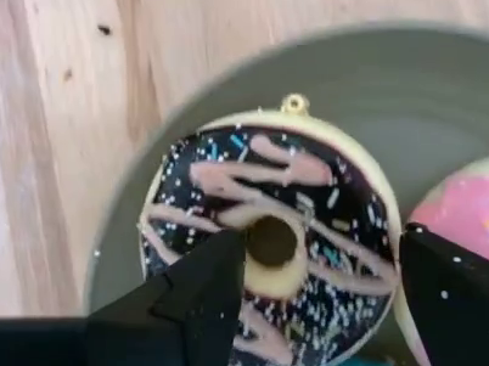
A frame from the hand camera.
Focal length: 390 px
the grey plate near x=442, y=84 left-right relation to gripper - right
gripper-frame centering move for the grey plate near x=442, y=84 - right: 44 millimetres, then up: 36 millimetres
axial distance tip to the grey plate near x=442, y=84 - 41 millimetres
